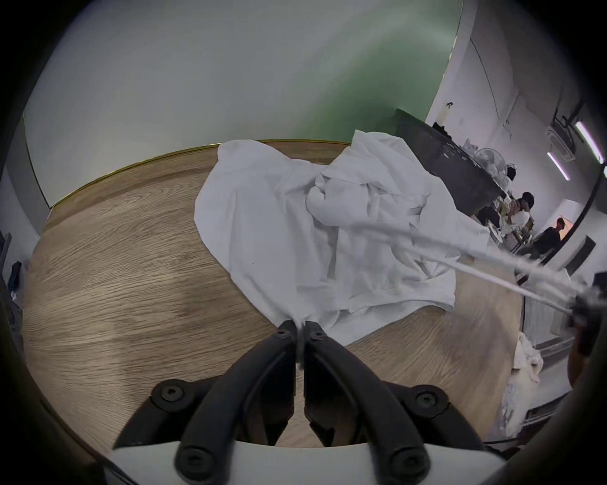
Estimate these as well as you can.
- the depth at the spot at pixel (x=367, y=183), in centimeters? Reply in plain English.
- It's 22.0 cm away.
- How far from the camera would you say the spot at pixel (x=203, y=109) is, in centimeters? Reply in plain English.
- 22.8 cm or so.
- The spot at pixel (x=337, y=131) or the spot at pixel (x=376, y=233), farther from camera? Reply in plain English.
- Farther: the spot at pixel (x=337, y=131)
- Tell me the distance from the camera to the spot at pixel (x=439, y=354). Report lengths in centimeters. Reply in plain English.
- The camera is 14.5 cm from the spot at pixel (x=439, y=354).
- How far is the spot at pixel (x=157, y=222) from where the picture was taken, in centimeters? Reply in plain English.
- Estimated at 16.7 cm.
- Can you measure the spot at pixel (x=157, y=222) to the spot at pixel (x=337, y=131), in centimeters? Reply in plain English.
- Around 43.7 cm.
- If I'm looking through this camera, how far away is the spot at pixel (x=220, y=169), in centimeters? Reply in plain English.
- Roughly 21.9 cm from the viewpoint.
